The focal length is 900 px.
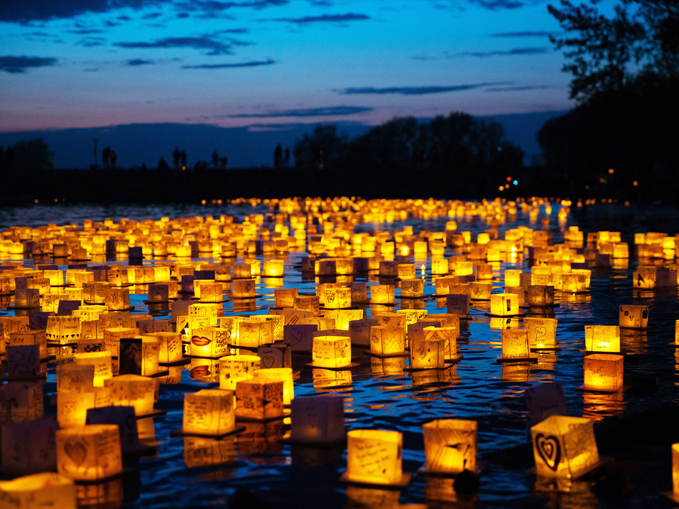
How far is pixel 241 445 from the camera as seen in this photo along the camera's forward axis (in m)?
7.58

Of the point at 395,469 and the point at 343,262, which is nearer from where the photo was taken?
the point at 395,469

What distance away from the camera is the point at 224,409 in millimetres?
7801

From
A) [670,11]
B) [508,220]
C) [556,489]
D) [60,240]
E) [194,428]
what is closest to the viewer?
[556,489]

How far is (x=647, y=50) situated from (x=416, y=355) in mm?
37379

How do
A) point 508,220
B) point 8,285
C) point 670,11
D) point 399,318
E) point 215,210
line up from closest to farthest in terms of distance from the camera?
point 399,318, point 8,285, point 670,11, point 508,220, point 215,210

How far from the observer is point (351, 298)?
1606 cm

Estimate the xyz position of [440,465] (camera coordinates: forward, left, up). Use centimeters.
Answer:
(679, -76, -160)

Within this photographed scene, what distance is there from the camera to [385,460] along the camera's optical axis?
650 cm

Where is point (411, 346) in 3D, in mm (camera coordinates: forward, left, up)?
(10609, -844, -1091)

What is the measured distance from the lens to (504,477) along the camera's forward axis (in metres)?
6.72

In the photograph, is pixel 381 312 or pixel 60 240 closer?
pixel 381 312

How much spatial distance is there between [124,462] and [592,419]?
4.16 metres

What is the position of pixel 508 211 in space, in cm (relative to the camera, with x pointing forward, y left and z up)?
(5228, -982, 248)

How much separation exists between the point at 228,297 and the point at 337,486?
1115 cm

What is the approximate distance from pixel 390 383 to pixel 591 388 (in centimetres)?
213

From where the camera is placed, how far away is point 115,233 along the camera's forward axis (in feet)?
97.6

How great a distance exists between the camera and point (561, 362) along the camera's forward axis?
36.1ft

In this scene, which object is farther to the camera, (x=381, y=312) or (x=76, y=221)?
(x=76, y=221)

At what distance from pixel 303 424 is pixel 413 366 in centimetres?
320

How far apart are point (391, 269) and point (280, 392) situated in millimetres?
12775

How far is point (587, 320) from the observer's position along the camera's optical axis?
14.4 meters

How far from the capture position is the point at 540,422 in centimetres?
704
